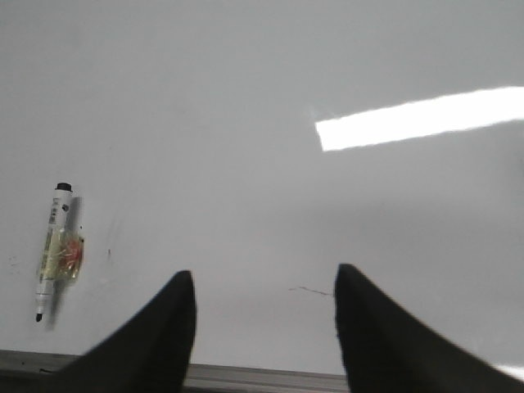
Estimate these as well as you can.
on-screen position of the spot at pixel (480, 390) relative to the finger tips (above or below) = below
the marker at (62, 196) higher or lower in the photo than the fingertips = higher
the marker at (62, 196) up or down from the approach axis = down
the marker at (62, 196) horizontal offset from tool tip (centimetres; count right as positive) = -19.5
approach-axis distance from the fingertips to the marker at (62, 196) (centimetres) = 27.1
